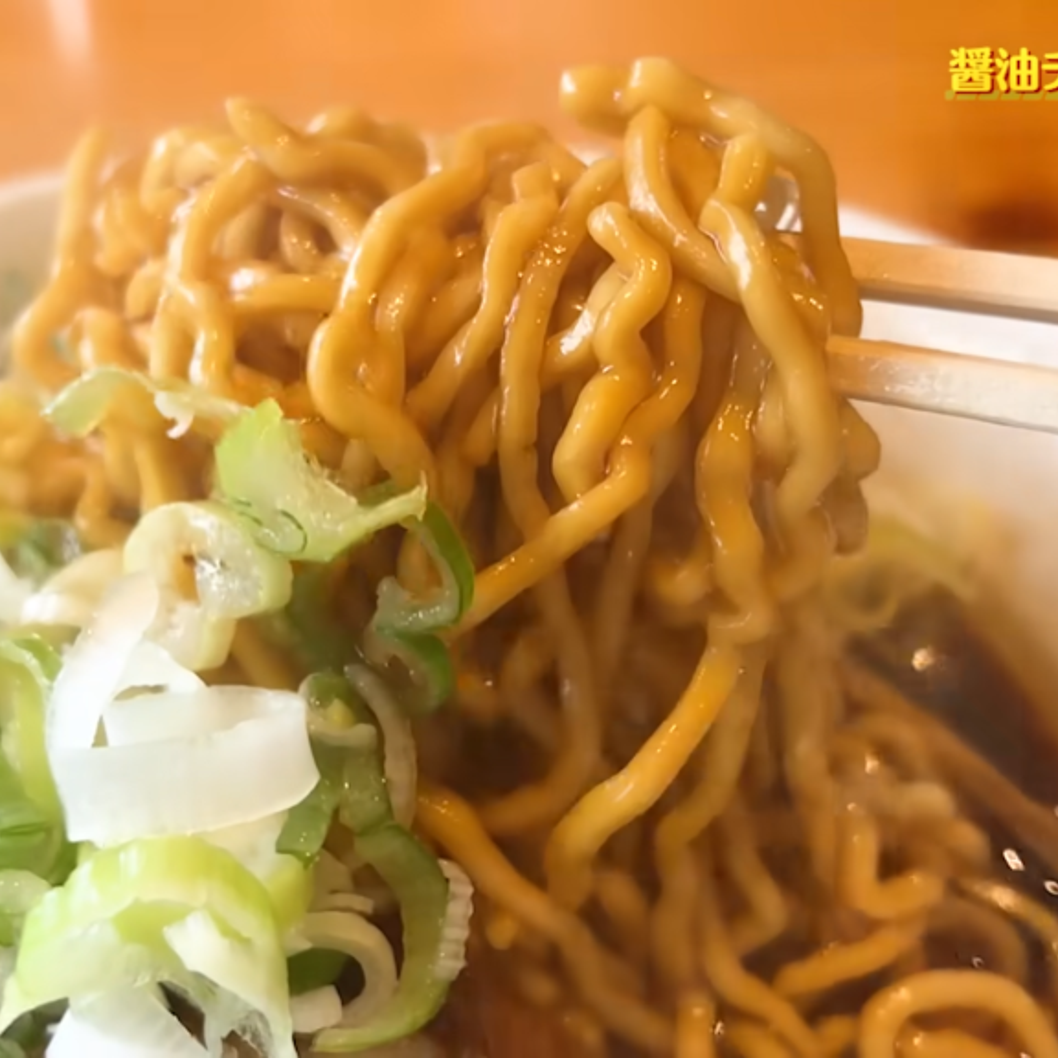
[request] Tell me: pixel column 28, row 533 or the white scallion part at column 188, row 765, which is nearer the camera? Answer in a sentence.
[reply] Comparing how far pixel column 28, row 533 and the white scallion part at column 188, row 765 are from the camera, the nearer is the white scallion part at column 188, row 765.
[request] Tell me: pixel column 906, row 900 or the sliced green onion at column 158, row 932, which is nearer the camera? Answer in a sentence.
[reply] Comparing how far pixel column 906, row 900 and the sliced green onion at column 158, row 932 are from the camera, the nearer is the sliced green onion at column 158, row 932.
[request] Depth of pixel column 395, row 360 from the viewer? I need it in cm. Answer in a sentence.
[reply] The range from the camera to pixel column 395, row 360 is 16.8 cm.
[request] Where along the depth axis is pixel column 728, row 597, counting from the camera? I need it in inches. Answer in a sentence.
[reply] Along the camera's viewing axis, pixel column 728, row 597 is 6.8 in out.
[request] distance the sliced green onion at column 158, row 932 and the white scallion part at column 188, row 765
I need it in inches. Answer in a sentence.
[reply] The straight-line distance between the sliced green onion at column 158, row 932 and the white scallion part at column 188, row 765 is 0.6 in.
